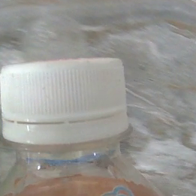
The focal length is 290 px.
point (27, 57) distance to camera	0.33m.
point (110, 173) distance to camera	0.07m.
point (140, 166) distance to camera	0.27m.
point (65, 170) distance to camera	0.07m.
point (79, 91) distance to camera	0.07m.
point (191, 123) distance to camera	0.26m.
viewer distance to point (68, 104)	0.07m.
